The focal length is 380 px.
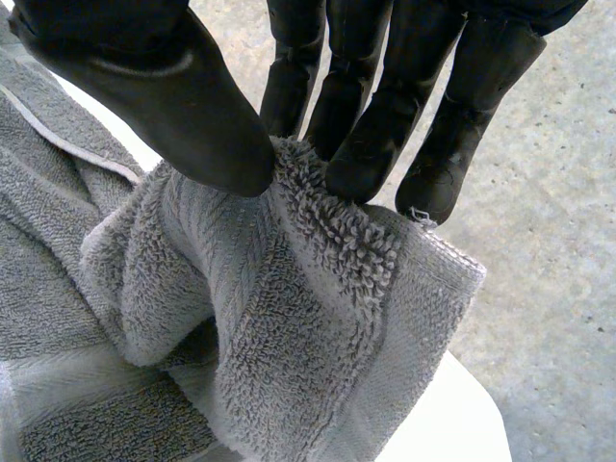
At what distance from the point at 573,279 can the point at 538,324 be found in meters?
0.092

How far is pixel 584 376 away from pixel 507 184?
341 millimetres

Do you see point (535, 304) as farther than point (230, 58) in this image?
No

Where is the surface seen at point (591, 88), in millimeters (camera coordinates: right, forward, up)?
(427, 559, 208)

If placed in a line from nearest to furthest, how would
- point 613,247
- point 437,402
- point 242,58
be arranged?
point 437,402, point 613,247, point 242,58

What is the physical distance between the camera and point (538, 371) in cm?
63.9

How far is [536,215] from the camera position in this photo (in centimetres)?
60.7

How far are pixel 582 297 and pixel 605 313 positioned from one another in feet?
0.127

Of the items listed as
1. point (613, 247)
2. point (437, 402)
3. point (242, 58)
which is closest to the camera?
point (437, 402)

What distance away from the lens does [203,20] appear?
766mm

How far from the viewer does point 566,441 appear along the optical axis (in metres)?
0.640

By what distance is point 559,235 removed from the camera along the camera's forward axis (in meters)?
0.599

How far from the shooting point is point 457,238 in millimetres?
654

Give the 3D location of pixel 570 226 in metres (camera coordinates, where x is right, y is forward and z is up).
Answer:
(0.419, 0.592, 0.002)

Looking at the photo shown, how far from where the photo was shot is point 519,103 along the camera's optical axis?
59.3cm

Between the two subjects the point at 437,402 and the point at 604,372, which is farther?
the point at 604,372

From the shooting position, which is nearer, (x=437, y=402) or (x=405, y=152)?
(x=437, y=402)

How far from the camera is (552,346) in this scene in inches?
24.64

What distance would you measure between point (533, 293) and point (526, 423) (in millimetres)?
238

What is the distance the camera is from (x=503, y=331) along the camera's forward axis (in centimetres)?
64.9

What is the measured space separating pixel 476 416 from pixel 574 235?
0.320 m

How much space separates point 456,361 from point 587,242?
0.953ft

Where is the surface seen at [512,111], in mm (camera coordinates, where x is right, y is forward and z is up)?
(331, 598, 186)
